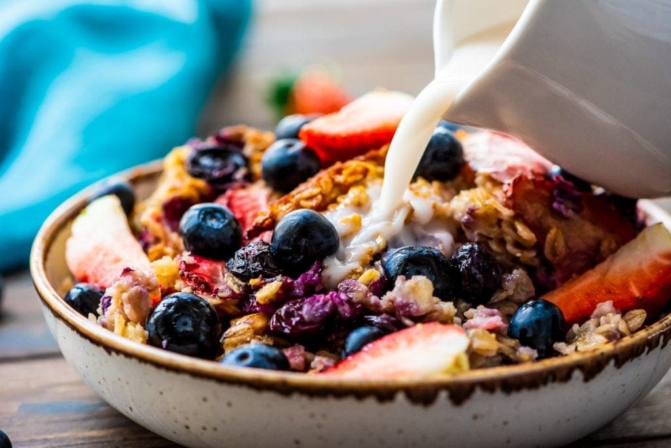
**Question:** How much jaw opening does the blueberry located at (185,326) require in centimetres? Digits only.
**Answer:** 1.6

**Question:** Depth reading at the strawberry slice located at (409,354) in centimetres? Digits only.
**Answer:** 23.5

